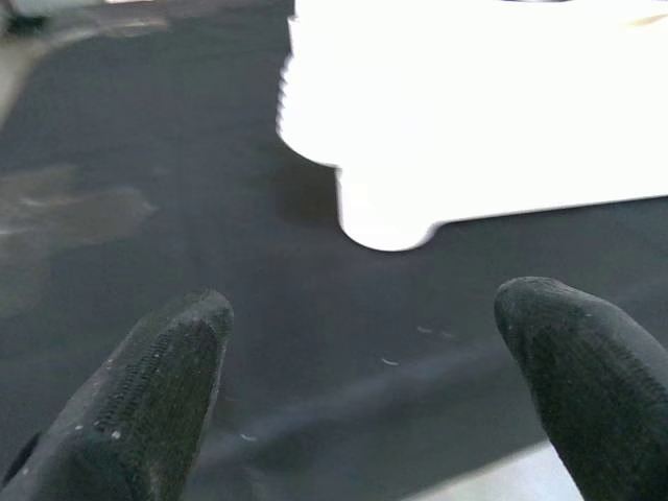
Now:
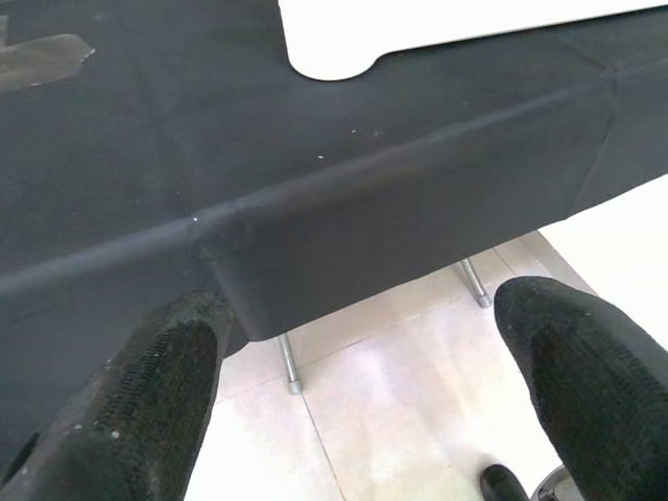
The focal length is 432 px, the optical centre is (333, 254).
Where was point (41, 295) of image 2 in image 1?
out of view
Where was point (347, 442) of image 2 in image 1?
out of view
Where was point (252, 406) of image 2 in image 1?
out of view
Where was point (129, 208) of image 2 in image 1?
hidden
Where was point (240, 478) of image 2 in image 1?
out of view
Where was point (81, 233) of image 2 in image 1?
hidden
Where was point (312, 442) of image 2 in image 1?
out of view
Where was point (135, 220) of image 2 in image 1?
hidden
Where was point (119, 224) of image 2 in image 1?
hidden
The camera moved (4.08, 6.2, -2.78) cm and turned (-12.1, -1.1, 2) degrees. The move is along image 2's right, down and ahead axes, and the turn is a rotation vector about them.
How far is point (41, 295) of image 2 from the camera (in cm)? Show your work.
Same point in image 1: out of view, so can't triangulate
Depth by eye ≈ 21.9 cm
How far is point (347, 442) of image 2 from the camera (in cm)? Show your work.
Same point in image 1: out of view, so can't triangulate
Depth by eye ≈ 81.9 cm
